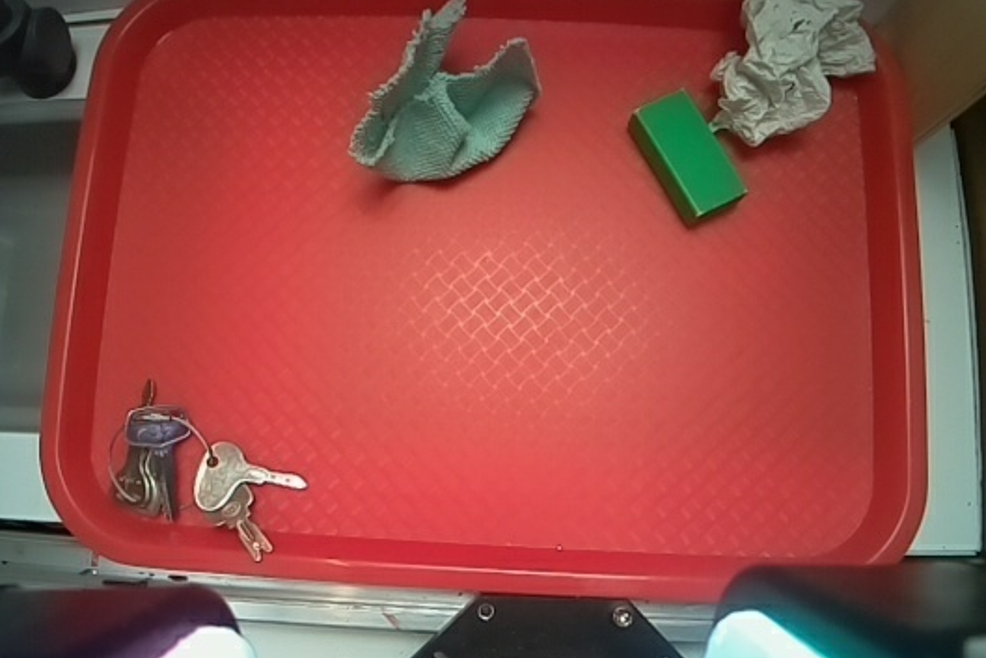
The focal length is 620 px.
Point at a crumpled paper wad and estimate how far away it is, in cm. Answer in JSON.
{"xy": [791, 53], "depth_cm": 28.4}
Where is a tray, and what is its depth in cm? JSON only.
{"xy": [489, 573], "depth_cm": 27.9}
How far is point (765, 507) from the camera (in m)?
0.294
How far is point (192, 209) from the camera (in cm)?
31.7
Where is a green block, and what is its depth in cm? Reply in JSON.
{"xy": [684, 155], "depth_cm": 30.0}
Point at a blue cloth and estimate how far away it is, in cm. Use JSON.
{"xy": [437, 110], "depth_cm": 29.1}
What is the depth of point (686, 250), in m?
0.307
